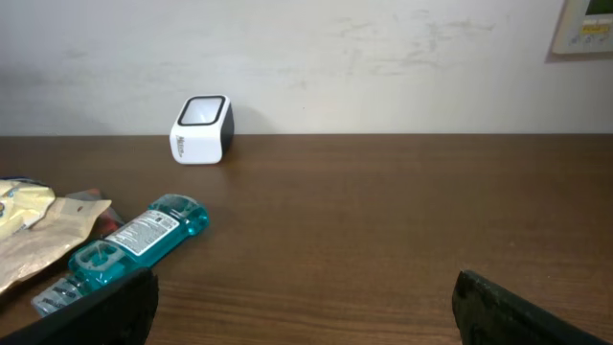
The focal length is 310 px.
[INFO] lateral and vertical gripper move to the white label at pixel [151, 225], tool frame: 16.9 centimetres left, then 12.5 centimetres down
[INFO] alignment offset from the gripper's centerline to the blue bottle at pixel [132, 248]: 17.5 centimetres left, then 13.0 centimetres down
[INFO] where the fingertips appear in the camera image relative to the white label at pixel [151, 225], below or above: below
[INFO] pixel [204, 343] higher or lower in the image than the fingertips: lower
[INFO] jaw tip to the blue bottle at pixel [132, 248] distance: 28.2 centimetres
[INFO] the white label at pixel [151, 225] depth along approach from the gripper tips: 21.3 centimetres
